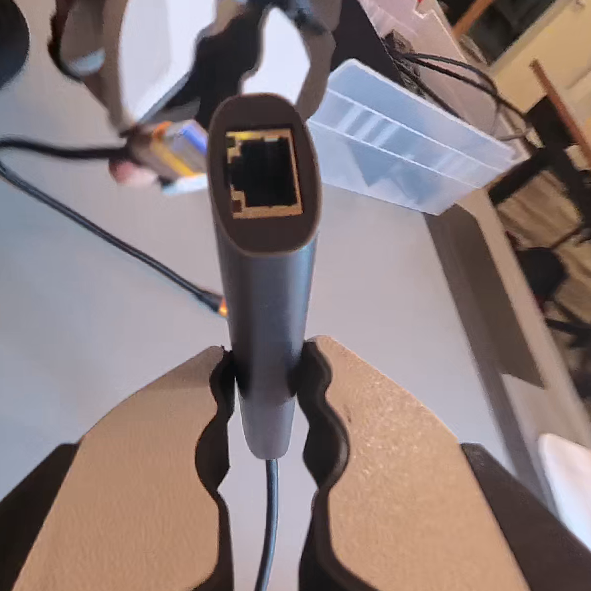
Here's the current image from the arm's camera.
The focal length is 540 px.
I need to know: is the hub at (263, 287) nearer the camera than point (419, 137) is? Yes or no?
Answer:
Yes
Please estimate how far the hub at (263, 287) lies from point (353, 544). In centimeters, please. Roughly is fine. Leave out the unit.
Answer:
4
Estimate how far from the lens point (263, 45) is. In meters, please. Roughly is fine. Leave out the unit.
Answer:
0.19
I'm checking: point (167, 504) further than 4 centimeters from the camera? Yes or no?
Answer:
Yes
